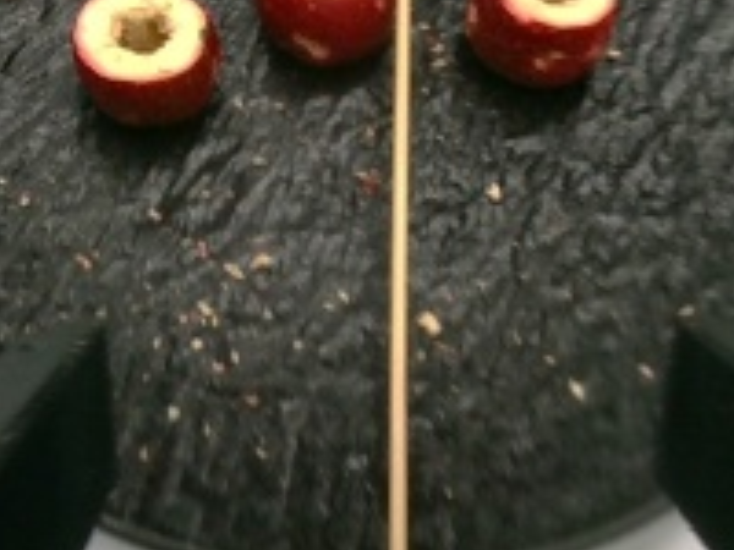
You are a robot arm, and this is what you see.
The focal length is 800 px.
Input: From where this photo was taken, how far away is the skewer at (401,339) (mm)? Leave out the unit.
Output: 151
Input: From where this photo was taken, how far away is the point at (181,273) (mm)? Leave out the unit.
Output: 153
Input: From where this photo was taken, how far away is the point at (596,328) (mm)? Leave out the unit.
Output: 155
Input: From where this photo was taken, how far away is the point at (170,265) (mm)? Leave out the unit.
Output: 153
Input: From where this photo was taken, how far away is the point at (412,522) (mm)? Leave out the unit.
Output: 128
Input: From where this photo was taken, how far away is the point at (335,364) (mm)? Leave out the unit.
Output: 148
